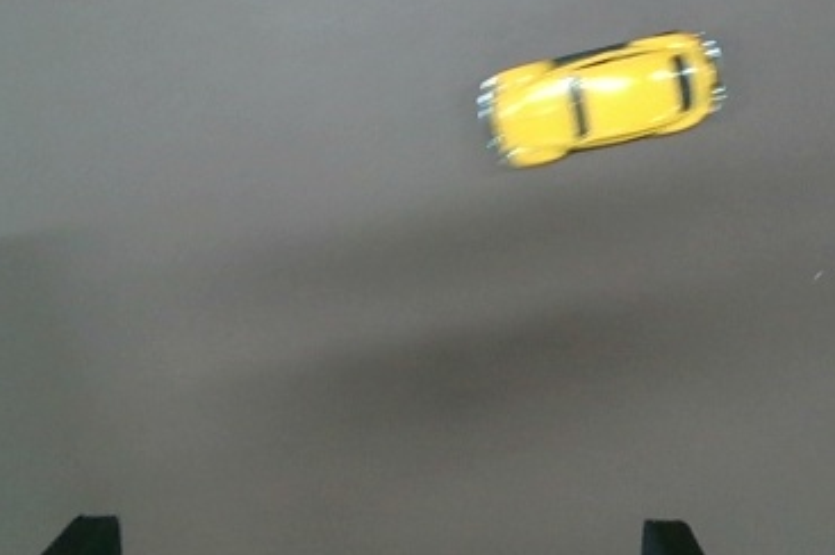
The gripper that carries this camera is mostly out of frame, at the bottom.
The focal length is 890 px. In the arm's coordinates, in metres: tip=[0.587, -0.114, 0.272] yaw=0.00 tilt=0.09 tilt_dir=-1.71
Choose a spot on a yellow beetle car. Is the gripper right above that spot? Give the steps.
Yellow beetle car: at (549, 110)
Spot straight below the gripper: (427, 236)
Offset right in the picture ≈ 0.057 m
Offset up in the picture ≈ 0.062 m
Picture right, in the arm's axes = (cos(yaw), sin(yaw)) = (cos(0.00), sin(0.00)) = (1.000, 0.000)
Picture up, in the arm's axes = (-sin(yaw), cos(yaw)) = (0.000, 1.000)
Move = offset right × picture right + offset up × picture up = 0.057 × (1.000, 0.000) + 0.062 × (0.000, 1.000) = (0.057, 0.062) m
New position = tip + move = (0.587, -0.114) + (0.057, 0.062) = (0.644, -0.052) m
Distance to move = √(0.057² + 0.062²) = 0.084 m
Lined up (within 0.02 m)? 0.084 ≥ 0.02, so no
